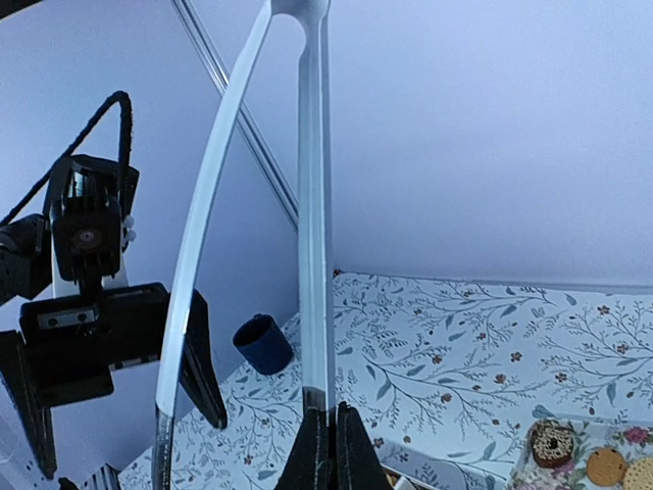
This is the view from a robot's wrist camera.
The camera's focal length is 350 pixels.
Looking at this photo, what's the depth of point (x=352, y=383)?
511 mm

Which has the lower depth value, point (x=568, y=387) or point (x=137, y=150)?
Point (x=568, y=387)

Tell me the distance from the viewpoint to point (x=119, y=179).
155 mm

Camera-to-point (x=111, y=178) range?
152 mm

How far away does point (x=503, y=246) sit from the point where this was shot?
519 mm

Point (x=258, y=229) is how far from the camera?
808 mm

